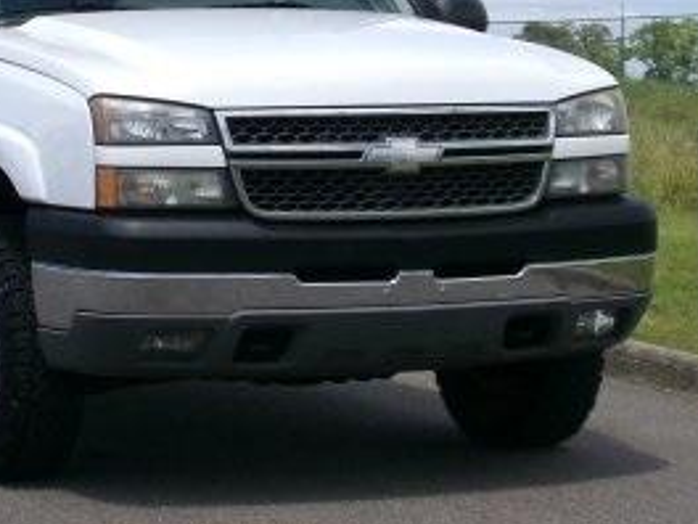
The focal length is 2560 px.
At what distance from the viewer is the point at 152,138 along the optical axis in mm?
7626

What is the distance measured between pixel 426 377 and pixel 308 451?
1.98 meters

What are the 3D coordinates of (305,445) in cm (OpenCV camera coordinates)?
(-16, 65, 918)

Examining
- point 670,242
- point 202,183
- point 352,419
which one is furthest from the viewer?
point 670,242

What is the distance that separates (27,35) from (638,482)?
2.48 metres

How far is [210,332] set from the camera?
7.62 meters

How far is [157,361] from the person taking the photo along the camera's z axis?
25.2ft

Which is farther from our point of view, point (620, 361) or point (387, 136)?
point (620, 361)

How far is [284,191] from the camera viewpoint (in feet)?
25.5

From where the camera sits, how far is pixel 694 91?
31.7 m

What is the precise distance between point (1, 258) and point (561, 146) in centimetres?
182

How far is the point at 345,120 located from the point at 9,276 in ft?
3.91

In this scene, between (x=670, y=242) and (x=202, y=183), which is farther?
(x=670, y=242)

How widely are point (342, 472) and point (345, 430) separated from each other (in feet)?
3.04

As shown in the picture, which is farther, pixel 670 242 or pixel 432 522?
pixel 670 242

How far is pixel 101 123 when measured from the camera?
7.65m

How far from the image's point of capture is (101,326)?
7623 millimetres

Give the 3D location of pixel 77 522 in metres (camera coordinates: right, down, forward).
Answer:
(-0.82, 0.78, 7.72)

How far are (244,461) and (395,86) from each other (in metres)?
1.63

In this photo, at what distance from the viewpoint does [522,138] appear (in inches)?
319

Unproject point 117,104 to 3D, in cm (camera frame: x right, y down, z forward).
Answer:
(-69, -47, 765)

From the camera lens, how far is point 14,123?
803 cm

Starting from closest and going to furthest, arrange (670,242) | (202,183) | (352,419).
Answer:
(202,183) < (352,419) < (670,242)
